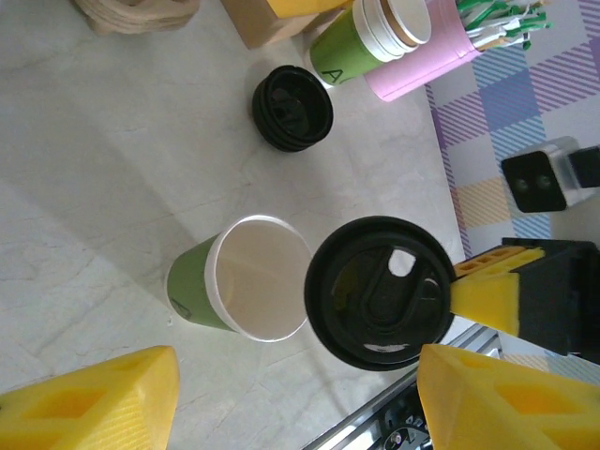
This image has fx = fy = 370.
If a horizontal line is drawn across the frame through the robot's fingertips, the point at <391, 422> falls below it.
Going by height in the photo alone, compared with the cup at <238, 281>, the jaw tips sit lower.
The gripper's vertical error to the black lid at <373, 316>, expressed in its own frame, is 60 mm down.
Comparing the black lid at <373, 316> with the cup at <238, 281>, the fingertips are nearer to the black lid.
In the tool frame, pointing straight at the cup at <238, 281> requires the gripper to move down.
